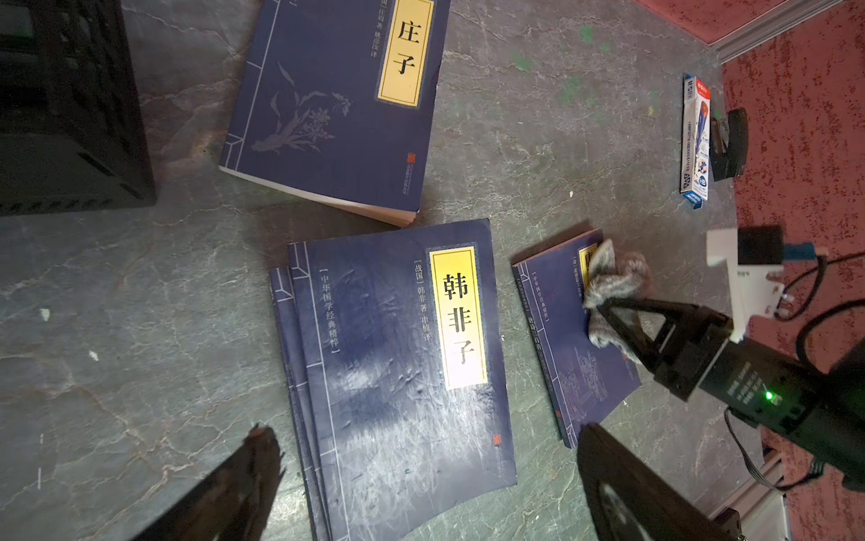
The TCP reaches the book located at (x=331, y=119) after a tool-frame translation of 70 mm left, 79 mm up and 180 mm forward.
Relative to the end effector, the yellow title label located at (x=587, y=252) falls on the right.
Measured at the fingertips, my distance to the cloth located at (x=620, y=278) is 298 mm.
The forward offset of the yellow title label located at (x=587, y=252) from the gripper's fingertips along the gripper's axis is 254 mm.
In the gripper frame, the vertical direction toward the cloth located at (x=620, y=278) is down.
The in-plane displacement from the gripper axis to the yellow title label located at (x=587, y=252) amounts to 180 mm right and 53 mm down.
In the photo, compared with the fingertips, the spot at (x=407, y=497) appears lower.
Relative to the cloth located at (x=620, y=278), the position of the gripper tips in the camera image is lower.
